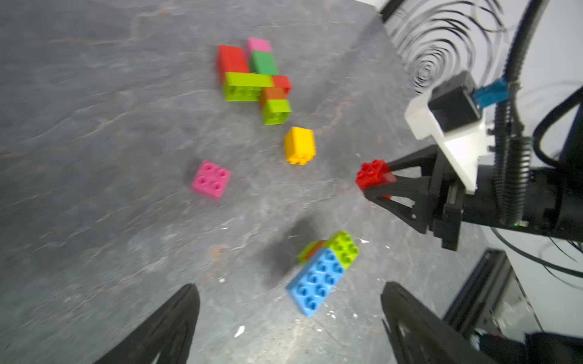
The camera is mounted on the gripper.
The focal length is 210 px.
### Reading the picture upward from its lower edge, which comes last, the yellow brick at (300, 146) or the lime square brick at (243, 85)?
the lime square brick

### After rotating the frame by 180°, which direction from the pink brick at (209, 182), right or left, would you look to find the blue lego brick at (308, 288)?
left

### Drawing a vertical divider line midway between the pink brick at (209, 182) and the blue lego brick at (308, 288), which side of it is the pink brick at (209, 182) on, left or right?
left

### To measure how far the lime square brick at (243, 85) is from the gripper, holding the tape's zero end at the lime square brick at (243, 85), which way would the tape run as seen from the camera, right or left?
right

